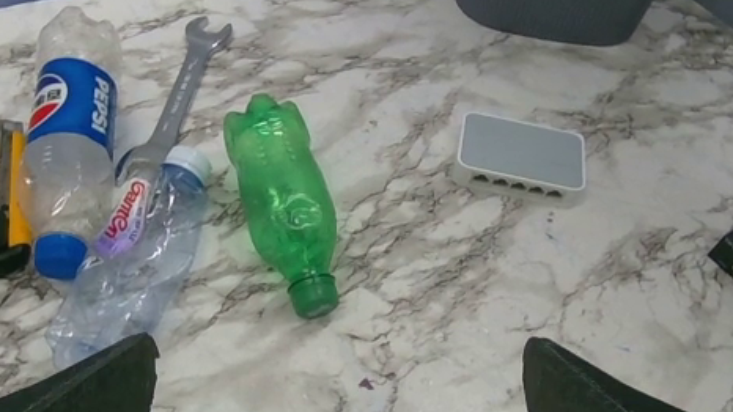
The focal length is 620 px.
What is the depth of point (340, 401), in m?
0.383
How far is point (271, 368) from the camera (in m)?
0.392
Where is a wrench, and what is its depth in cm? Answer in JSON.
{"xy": [184, 85], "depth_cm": 53.1}
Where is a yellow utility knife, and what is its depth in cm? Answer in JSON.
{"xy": [3, 242], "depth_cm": 40.5}
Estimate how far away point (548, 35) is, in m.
0.634
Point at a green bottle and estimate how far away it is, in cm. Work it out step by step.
Pixel: (283, 187)
Edges: (257, 95), (318, 316)
Size in the image = sqrt((318 - 257)**2 + (316 - 95)**2) = 229 px
Physical size ~ 16.2 cm
Distance from the camera = focal length * physical size / size in the image = 620 * 16.2 / 229 = 43.9 cm
